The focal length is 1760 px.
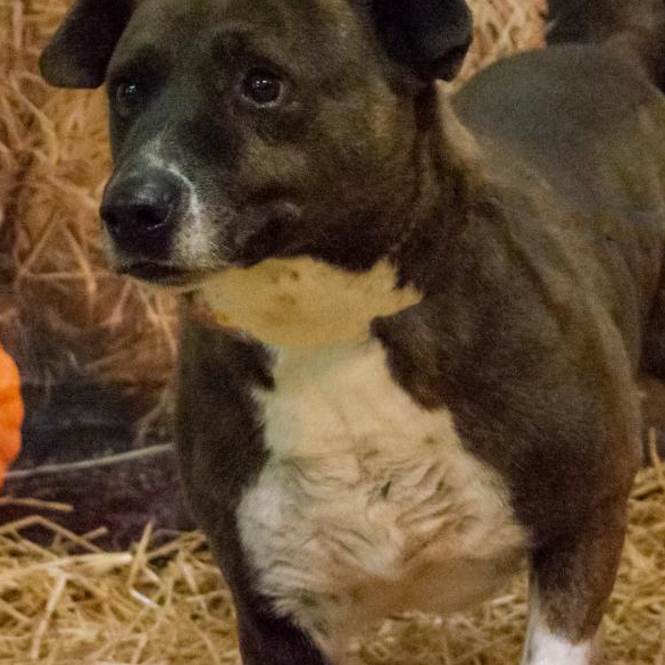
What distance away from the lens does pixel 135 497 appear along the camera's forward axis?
4214 millimetres

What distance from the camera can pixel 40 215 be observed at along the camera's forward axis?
13.4 ft

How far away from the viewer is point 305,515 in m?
2.45

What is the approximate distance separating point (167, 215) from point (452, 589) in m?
0.82

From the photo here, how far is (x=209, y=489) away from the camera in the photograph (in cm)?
251

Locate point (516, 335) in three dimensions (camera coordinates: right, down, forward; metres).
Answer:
(0.26, 0.00, 2.48)

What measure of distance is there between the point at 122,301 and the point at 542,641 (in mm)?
1821

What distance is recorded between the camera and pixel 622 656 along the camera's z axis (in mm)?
3477

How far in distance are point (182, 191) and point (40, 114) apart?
199 cm

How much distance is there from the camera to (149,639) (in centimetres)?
375

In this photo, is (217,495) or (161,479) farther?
(161,479)

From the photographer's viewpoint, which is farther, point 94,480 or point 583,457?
point 94,480

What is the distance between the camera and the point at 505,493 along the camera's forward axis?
2466 mm

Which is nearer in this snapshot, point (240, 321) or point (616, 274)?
point (240, 321)

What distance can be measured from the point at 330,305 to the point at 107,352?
1.84 m

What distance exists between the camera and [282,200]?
222 centimetres

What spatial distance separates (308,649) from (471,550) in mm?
294

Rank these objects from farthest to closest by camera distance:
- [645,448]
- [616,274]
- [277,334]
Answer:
[645,448], [616,274], [277,334]

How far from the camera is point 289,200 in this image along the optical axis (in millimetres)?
2231

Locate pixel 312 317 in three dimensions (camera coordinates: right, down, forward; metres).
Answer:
(-0.03, -0.02, 2.38)

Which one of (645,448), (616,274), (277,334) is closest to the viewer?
(277,334)

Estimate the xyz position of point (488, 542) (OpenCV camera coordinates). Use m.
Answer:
(0.22, 0.30, 2.49)

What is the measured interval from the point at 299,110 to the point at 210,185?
0.62 ft
